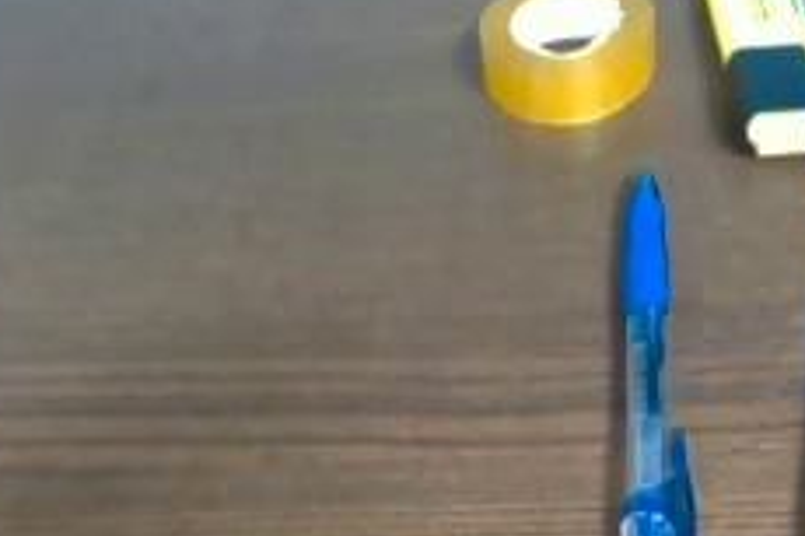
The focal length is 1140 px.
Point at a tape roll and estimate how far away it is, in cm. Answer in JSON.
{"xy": [565, 29], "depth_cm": 35.4}
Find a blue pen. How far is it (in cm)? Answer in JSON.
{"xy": [659, 495], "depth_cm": 24.7}
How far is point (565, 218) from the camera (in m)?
0.322
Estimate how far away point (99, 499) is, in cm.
27.1
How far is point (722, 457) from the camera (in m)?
0.264
